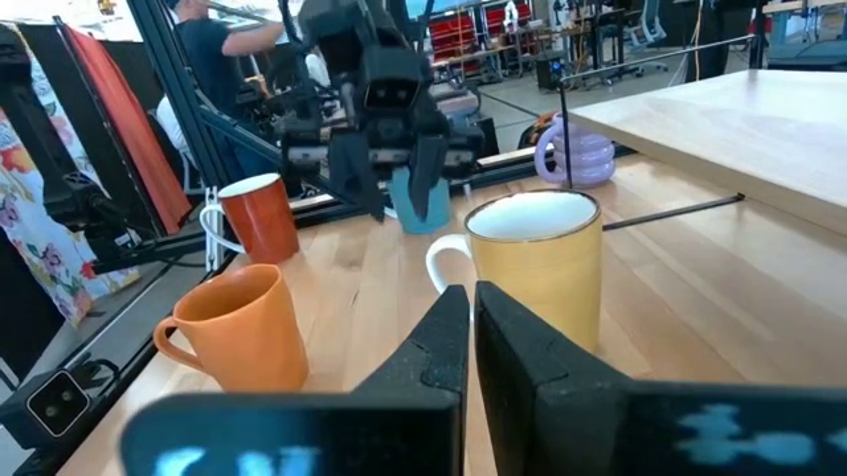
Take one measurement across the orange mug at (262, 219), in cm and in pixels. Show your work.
Real span ≈ 13.6 cm
Endpoints: (210, 236), (292, 211)
Span in pixels = √((292 - 210)² + (236 - 211)²) = 86 px
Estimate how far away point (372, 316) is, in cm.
45.8
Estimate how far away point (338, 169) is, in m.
0.375
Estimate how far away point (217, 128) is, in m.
0.722
